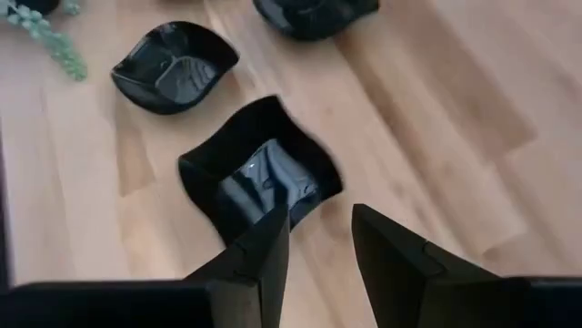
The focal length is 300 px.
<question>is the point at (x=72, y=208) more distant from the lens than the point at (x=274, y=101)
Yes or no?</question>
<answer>yes</answer>
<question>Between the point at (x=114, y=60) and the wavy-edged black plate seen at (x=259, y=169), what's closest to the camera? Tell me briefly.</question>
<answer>The nearer one is the wavy-edged black plate seen at (x=259, y=169).</answer>
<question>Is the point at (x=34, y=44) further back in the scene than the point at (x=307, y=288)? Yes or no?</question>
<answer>yes</answer>
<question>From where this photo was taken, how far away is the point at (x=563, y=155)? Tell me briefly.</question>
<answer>19.4 centimetres.</answer>
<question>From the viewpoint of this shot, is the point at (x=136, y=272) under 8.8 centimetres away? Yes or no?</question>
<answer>no</answer>
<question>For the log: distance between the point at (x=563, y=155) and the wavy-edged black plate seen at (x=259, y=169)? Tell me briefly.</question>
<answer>The distance is about 20.8 centimetres.</answer>
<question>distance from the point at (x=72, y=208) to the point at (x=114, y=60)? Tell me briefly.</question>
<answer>The distance is about 14.2 centimetres.</answer>
